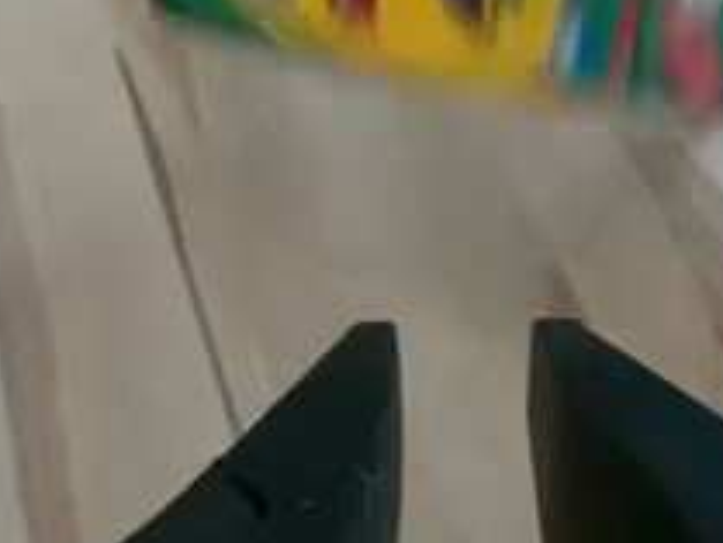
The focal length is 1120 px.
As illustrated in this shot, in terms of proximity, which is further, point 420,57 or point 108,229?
point 108,229

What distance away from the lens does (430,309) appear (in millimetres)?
267

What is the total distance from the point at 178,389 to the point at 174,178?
2.43 inches

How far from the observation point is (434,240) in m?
0.279

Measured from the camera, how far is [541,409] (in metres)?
0.105

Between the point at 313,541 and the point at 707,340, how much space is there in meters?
0.217

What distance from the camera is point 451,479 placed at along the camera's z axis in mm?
241

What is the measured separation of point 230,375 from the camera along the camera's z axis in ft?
0.828

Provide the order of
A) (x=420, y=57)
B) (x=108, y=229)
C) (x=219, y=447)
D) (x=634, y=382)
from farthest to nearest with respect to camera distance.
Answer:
(x=108, y=229)
(x=219, y=447)
(x=420, y=57)
(x=634, y=382)

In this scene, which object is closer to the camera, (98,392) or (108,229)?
(98,392)

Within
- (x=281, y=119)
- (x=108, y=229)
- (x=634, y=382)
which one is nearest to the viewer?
(x=634, y=382)

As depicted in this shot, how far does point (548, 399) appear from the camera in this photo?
100 millimetres

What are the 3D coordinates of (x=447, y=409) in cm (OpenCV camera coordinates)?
(1.9, 3.0, 25.1)

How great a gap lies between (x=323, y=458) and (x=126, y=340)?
18.5 cm

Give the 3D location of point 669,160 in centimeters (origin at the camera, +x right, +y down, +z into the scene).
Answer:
(8.3, -3.0, 30.2)

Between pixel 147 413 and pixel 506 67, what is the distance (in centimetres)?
11.5

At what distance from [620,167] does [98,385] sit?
145 mm

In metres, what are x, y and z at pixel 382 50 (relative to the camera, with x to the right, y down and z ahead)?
(0.003, -0.036, 0.183)

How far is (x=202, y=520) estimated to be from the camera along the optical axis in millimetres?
69

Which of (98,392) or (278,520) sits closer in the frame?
(278,520)

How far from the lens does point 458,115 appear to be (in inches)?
12.05

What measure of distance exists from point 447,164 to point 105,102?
0.303ft

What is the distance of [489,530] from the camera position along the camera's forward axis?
0.234 metres
